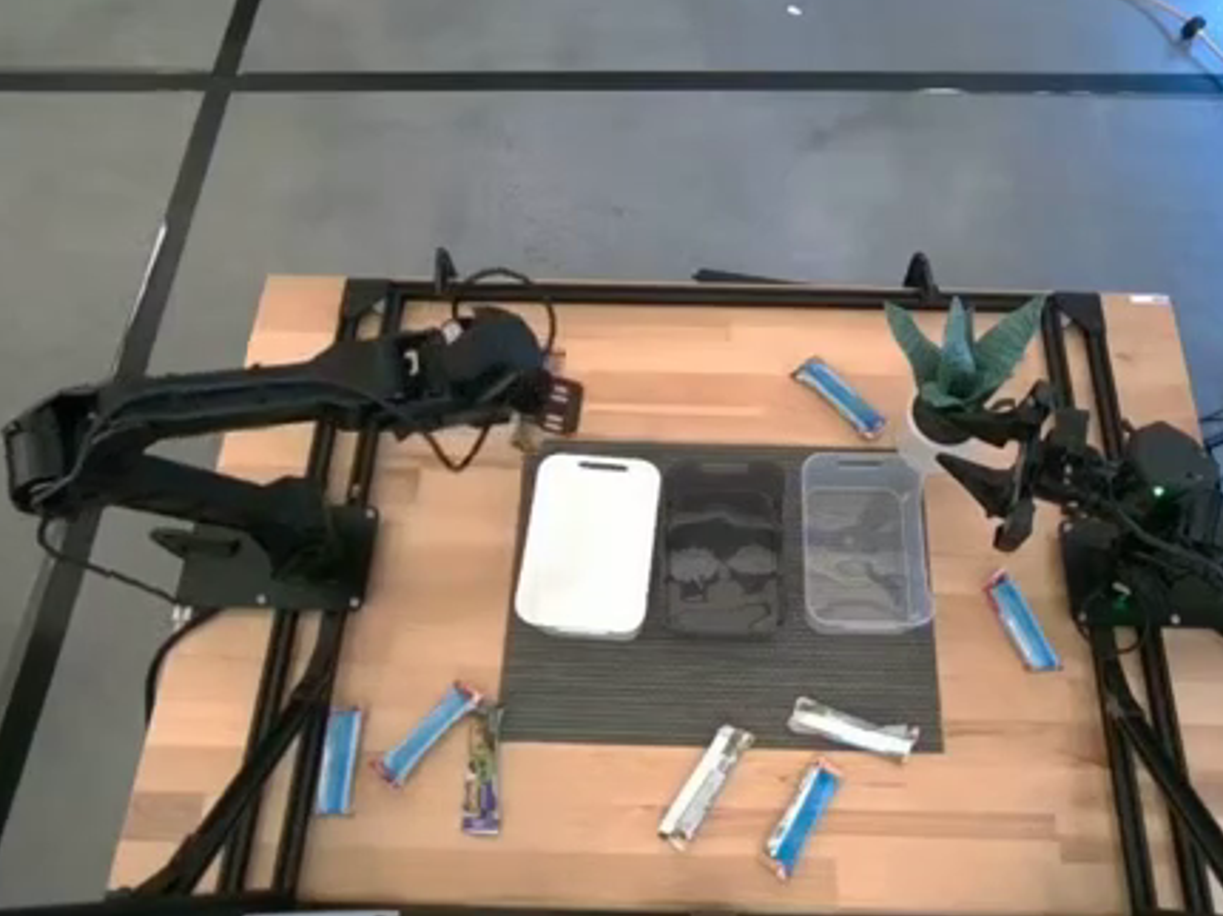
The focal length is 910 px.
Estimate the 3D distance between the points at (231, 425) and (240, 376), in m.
0.039
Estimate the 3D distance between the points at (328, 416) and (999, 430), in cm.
63.9
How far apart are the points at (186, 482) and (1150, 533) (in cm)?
92.3
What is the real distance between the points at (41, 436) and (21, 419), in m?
0.023
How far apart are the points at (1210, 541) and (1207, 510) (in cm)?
3.1
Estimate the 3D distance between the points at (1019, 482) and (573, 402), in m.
0.444
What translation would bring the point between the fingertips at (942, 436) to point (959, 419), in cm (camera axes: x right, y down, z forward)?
2.0, -1.7, 0.8
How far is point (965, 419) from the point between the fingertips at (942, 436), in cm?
3.1
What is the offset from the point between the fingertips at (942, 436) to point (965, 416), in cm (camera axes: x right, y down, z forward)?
2.4, -2.0, 0.5
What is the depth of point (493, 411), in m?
0.880
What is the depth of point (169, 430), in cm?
70.0
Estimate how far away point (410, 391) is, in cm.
77.0
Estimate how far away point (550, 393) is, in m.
0.891
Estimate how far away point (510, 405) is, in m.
0.902
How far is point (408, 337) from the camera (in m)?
0.797
